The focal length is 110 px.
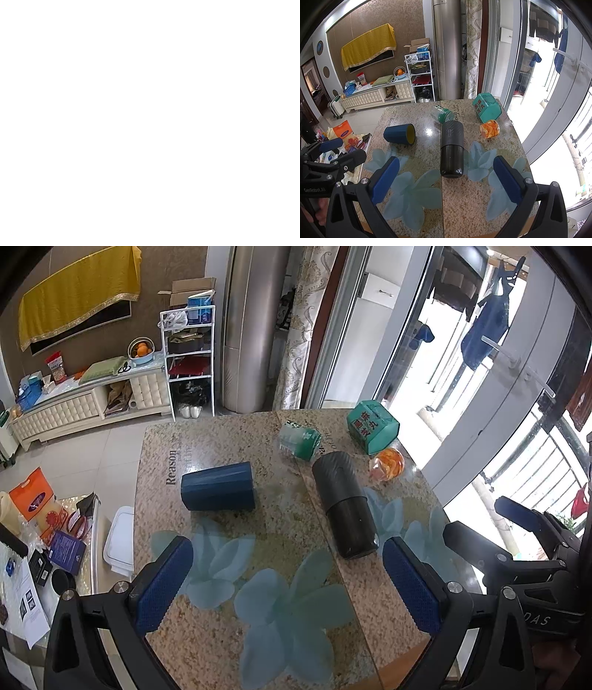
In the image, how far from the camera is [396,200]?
257 mm

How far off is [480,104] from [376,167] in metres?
0.47

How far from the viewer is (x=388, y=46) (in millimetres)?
1204

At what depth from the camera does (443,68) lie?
4.434ft

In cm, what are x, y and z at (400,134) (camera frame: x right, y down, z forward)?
(-15.4, 3.2, 35.6)

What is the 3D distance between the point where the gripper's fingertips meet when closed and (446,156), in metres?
0.17

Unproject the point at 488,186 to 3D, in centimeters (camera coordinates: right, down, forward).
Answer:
(12.7, 18.4, 28.0)

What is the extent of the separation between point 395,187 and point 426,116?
321 millimetres

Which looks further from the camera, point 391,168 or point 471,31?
point 471,31

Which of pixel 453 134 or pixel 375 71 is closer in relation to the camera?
pixel 453 134

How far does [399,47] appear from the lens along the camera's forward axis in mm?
1333

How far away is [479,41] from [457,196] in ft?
4.53

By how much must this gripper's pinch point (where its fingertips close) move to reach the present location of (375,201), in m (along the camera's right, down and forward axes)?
(-0.052, 0.018, -0.075)

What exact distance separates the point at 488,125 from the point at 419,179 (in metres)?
0.29

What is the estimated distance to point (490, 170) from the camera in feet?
1.03

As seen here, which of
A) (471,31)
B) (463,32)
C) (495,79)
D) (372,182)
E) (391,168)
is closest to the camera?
(372,182)

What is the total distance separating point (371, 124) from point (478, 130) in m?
1.78

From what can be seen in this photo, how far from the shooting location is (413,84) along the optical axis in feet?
5.03

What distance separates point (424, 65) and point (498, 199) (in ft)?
4.95

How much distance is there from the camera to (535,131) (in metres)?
0.54

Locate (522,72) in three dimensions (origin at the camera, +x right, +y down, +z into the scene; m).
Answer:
(1.073, -0.732, 1.161)

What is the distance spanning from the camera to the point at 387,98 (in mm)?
1785

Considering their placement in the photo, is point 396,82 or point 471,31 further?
point 396,82

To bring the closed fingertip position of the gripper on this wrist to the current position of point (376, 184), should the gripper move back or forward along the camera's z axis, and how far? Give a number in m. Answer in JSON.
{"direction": "back", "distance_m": 0.068}

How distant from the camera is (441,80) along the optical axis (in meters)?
1.51

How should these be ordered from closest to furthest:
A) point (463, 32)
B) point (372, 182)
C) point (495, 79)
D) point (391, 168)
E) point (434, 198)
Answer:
point (372, 182)
point (391, 168)
point (434, 198)
point (463, 32)
point (495, 79)

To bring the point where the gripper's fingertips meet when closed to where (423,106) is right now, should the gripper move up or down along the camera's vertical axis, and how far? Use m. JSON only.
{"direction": "up", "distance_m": 0.127}
